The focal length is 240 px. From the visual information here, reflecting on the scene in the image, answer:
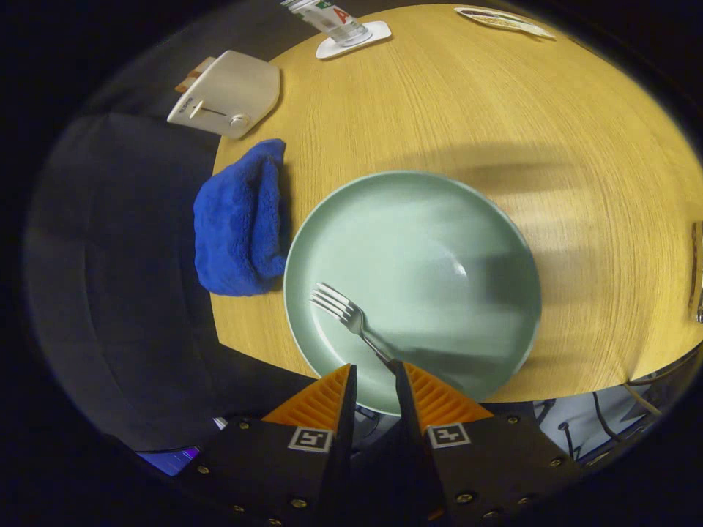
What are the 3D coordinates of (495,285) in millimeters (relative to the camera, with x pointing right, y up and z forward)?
(94, -16, 137)

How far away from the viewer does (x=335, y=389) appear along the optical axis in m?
0.11

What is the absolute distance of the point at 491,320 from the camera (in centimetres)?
13.8

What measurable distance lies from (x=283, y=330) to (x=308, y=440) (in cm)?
22.1

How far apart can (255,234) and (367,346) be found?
0.519 feet

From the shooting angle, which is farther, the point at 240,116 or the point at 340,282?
the point at 240,116

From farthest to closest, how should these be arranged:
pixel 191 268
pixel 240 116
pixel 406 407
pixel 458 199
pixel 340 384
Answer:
pixel 191 268
pixel 240 116
pixel 458 199
pixel 340 384
pixel 406 407

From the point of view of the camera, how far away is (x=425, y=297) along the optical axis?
0.562 feet

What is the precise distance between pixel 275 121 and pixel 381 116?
19.8cm

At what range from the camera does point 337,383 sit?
0.376 feet

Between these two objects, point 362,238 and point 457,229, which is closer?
point 457,229

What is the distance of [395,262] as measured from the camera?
18.5cm

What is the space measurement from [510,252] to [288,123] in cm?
33.0

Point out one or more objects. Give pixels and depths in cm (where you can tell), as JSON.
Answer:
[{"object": "crumpled blue towel", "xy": [239, 219], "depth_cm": 21.2}, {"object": "round light-wood table", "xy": [486, 95]}, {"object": "white toaster", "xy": [230, 95]}, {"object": "pale green round plate", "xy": [428, 241], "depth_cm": 16.8}, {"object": "white coaster", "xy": [380, 31]}]

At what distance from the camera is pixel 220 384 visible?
1.397ft

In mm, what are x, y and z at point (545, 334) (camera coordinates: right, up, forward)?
(137, -57, 122)

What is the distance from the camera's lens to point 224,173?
22.5cm

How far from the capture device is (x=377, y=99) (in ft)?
0.66
